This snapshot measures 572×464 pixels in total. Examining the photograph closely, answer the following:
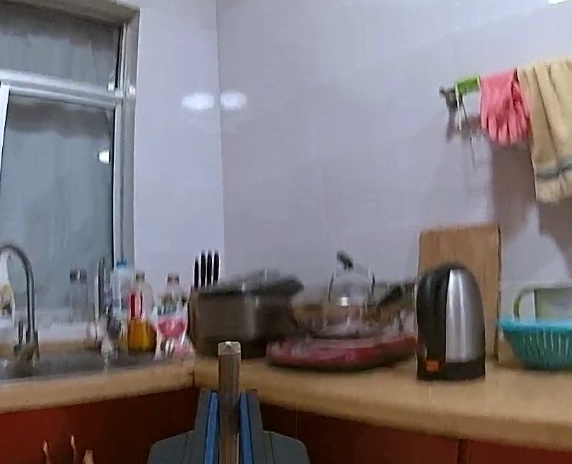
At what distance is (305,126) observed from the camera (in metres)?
1.641

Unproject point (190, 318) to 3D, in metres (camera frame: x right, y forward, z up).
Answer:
(-0.312, 1.389, -0.284)

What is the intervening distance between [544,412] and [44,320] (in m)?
1.526

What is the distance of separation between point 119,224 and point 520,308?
58.47 inches

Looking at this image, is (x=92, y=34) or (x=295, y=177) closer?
(x=295, y=177)

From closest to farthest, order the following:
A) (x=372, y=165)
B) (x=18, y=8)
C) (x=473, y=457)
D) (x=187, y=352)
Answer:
1. (x=473, y=457)
2. (x=187, y=352)
3. (x=372, y=165)
4. (x=18, y=8)

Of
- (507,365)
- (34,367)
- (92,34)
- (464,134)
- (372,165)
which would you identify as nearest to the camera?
(507,365)

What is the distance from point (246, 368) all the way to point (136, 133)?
1.123 meters

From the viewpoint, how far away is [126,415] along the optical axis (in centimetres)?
92.0

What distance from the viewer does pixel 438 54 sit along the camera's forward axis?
1.254 m

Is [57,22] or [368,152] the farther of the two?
[57,22]

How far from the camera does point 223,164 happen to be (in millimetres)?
1984

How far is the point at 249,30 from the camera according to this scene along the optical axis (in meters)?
1.917

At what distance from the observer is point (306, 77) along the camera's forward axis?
1.653 metres

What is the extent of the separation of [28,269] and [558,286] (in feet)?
4.698

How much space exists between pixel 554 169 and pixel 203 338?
1.079 meters

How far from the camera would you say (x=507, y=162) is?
1.101 m

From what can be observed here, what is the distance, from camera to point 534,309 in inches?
33.68

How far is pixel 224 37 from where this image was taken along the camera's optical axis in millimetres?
2061

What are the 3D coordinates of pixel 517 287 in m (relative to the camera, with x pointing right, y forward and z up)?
(0.531, 0.888, -0.106)

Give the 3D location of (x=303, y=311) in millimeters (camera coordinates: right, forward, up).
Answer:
(46, 1087, -198)

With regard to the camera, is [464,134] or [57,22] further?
[57,22]

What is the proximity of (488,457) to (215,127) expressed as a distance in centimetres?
179.0
